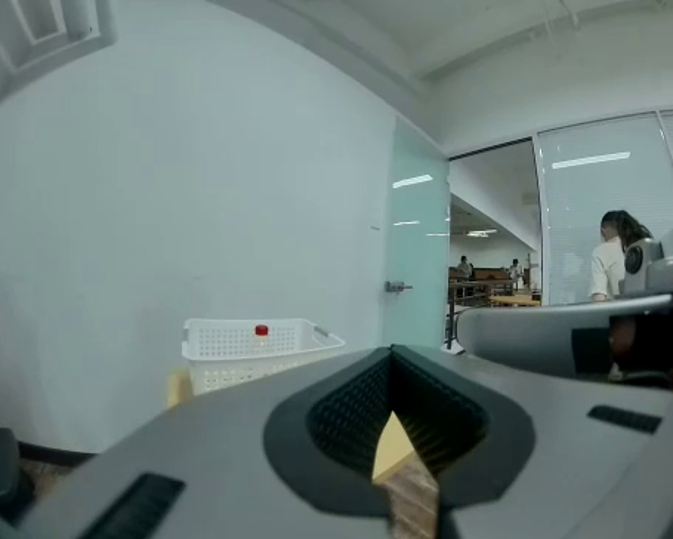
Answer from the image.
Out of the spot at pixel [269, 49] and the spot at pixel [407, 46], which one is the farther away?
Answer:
The spot at pixel [407, 46].
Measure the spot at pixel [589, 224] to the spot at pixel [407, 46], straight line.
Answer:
2.57 m.
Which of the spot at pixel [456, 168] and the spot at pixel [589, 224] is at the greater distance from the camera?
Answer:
The spot at pixel [456, 168].
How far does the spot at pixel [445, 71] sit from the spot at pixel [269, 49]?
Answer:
2.21 m.
